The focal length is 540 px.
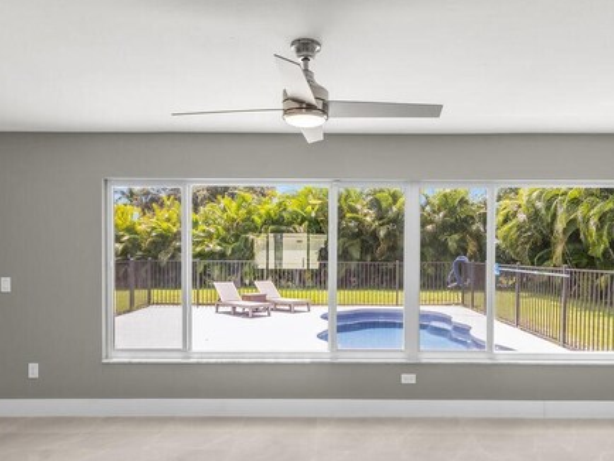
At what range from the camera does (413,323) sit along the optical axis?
482 centimetres

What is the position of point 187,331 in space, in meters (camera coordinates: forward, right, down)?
(4.93, -1.08, 0.92)

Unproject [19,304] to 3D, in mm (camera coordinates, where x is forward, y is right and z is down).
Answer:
(4792, -2502, 653)

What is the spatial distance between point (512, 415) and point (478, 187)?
2.04 meters

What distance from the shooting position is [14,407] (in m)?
4.75

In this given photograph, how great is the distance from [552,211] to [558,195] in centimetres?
15

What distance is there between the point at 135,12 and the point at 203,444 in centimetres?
298

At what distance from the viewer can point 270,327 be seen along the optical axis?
493cm

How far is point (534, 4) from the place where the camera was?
7.51 ft

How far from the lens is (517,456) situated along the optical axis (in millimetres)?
3695

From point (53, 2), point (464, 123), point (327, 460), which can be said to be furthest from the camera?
point (464, 123)

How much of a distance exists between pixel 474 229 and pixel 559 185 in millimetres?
840

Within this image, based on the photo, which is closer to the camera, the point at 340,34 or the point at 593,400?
the point at 340,34

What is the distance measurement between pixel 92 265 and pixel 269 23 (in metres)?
3.11

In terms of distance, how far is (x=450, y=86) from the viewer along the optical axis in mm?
3451

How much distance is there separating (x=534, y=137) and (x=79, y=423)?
4.60 meters

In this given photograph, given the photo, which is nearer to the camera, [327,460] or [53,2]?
[53,2]

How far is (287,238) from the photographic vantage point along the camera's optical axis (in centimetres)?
496

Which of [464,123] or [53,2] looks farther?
[464,123]

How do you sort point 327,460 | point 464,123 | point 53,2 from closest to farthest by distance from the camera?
point 53,2 < point 327,460 < point 464,123

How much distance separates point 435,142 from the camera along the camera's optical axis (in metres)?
4.80

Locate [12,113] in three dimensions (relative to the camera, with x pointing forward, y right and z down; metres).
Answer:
(4.22, -2.21, -0.87)

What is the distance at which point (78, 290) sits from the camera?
189 inches
